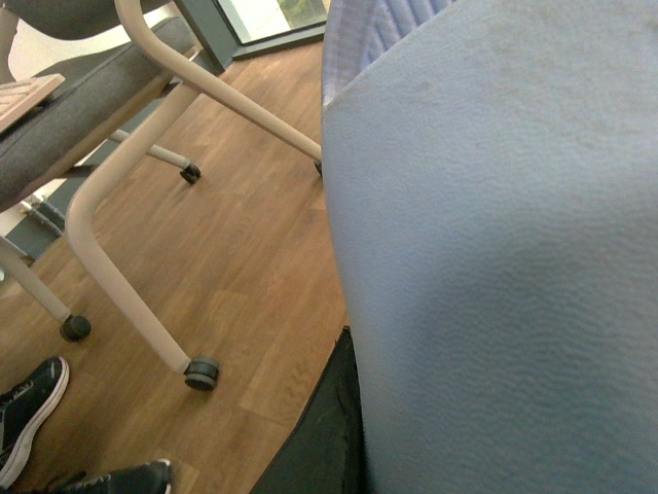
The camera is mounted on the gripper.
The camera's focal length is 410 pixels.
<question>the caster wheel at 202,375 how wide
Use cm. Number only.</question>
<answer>5.7</answer>
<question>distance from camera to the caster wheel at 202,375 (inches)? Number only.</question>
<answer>27.6</answer>
